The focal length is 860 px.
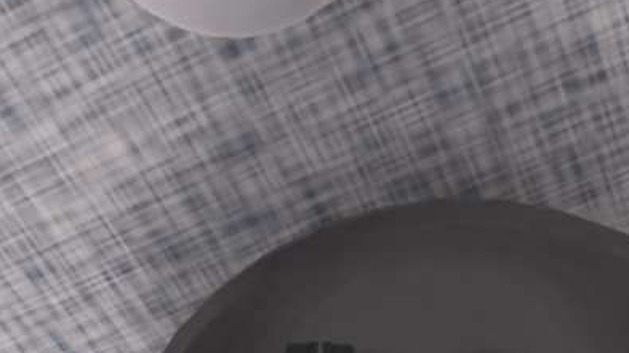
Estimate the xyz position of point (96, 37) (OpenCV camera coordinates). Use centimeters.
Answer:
(-3.8, -2.4, 15.0)

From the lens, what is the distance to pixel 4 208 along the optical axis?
0.539 feet

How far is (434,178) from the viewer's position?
16.4 cm

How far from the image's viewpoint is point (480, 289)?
0.559ft

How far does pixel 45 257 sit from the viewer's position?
169 mm

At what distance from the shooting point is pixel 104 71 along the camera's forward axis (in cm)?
15.3

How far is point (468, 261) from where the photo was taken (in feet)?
0.546

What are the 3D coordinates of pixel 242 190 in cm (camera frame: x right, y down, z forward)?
(-1.4, 0.3, 16.4)

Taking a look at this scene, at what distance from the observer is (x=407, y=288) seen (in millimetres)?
170

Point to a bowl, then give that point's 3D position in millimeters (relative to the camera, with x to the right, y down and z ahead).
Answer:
(453, 310), at (28, 27, 173)

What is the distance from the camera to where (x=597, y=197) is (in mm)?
167

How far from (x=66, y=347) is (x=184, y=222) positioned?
40 millimetres

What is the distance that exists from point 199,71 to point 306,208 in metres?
0.034
